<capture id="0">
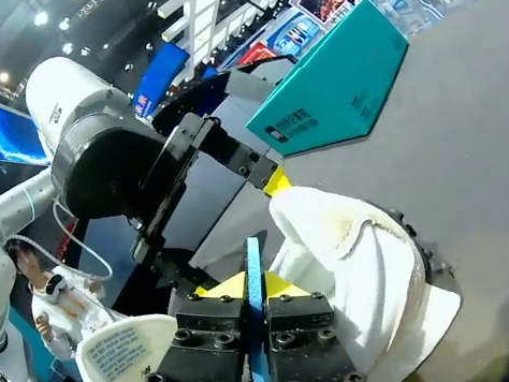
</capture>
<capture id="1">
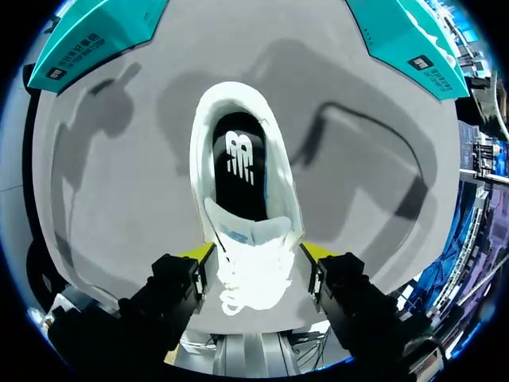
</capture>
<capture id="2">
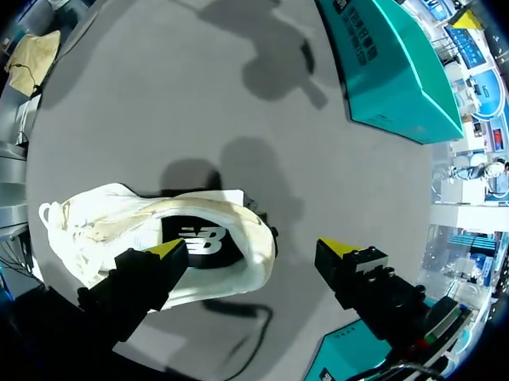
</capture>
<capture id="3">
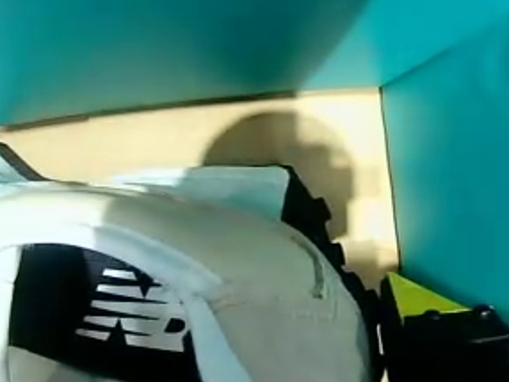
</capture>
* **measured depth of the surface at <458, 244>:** 0.12 meters
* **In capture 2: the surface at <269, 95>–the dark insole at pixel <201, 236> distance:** 0.19 meters
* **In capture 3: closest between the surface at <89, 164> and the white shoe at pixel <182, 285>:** the white shoe at pixel <182, 285>
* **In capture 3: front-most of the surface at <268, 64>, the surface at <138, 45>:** the surface at <138, 45>
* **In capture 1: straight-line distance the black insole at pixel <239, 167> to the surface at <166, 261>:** 0.13 meters
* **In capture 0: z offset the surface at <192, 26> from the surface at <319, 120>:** 5.35 meters
